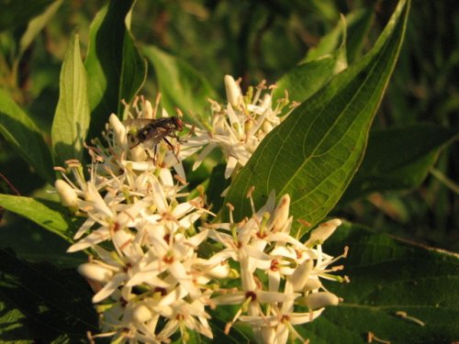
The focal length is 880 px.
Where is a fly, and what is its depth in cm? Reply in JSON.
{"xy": [156, 131], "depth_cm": 12.4}
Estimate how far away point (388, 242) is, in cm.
12.9
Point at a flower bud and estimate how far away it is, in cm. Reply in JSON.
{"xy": [281, 213], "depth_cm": 11.6}
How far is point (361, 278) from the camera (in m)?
0.130
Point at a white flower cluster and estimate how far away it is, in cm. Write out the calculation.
Location: (240, 124)
Edges: (194, 169), (271, 87)
Size in pixels = √((271 - 194)² + (169 - 87)²) = 112 px
Physical size ≈ 1.7 cm
Depth = focal length · physical size / size in pixels = 880 · 1.7 / 112 = 13.4 cm
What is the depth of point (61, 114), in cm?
12.6
